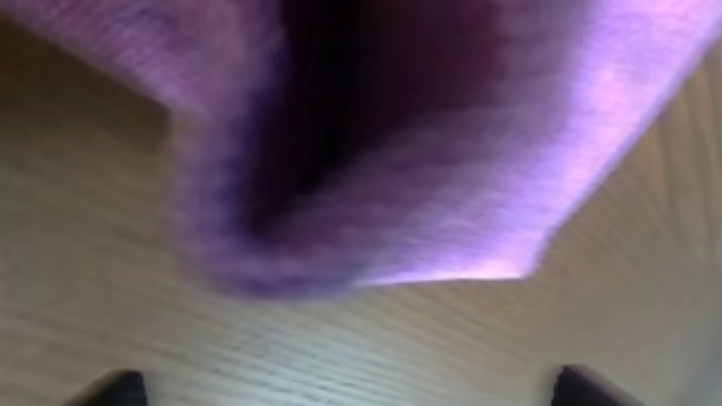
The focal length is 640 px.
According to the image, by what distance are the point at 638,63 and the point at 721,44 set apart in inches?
5.11

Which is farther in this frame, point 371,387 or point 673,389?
point 673,389

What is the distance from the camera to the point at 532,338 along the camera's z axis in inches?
10.80

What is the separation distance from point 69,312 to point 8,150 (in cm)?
4.1

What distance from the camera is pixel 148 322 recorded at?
5.72 inches

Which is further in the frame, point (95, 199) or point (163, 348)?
point (163, 348)

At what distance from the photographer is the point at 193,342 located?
0.157 m

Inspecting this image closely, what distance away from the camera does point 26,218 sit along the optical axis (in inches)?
4.52

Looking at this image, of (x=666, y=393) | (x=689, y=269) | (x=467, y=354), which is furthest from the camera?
(x=666, y=393)

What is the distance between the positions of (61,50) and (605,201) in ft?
0.669

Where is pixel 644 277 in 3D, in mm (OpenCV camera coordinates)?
(136, 35, 313)

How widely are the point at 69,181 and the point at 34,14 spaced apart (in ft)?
0.108

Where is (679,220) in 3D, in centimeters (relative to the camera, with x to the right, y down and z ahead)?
(14.8, 0.8, 30.2)

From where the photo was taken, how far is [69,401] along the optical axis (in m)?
0.144

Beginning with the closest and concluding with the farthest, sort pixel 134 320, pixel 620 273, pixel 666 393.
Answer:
pixel 134 320, pixel 620 273, pixel 666 393

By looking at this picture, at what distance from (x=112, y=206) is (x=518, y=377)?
0.215 metres

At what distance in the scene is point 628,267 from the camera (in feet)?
0.969

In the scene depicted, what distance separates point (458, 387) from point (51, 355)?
0.541 feet

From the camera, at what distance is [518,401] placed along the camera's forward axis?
303 millimetres

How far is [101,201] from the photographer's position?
4.80 inches

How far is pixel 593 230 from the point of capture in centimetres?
25.4

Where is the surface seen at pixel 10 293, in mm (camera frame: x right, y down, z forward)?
(-68, 17, 121)

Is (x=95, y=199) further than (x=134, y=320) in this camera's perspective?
No
